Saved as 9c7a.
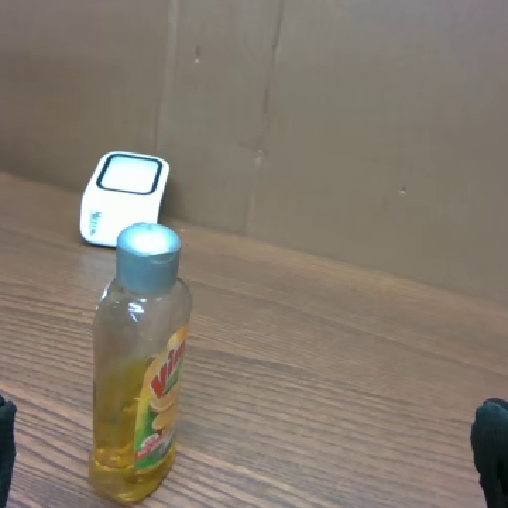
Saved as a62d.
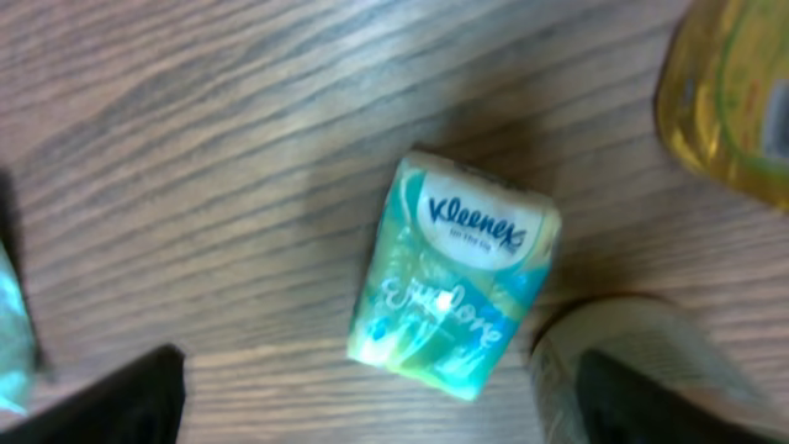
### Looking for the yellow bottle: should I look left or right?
right

